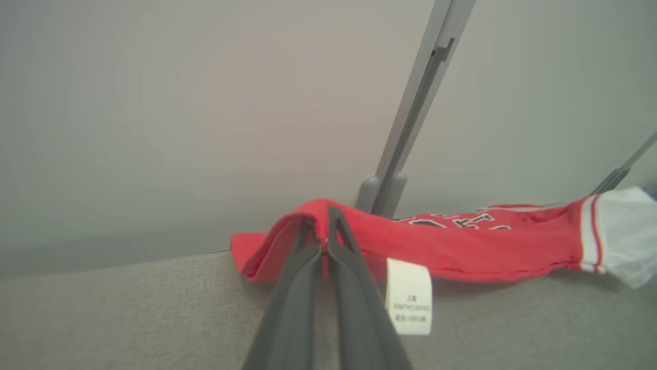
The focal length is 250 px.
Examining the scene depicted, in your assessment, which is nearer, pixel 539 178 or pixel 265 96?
pixel 265 96

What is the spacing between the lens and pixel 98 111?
0.264 m

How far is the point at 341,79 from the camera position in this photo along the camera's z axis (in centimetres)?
35.2

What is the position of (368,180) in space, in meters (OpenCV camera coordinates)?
(0.082, 0.004, 0.503)

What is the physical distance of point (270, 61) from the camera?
0.303 metres

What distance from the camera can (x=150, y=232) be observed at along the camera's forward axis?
381 mm

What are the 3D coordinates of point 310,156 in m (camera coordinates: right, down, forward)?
(-0.026, -0.035, 0.416)

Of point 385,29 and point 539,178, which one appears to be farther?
point 539,178

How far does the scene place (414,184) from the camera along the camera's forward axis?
0.567 metres

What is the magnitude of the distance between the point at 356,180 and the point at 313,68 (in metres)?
0.234

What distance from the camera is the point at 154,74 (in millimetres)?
264

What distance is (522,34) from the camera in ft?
1.187

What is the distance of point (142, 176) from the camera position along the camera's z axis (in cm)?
32.8

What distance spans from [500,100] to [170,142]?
0.532 metres

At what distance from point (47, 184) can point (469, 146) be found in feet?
2.209

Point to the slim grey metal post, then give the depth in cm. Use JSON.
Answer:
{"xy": [411, 118], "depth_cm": 45.1}

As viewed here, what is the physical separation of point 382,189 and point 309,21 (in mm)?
350

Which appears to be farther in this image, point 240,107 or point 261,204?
point 261,204

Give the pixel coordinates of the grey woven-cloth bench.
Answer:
[129, 313]
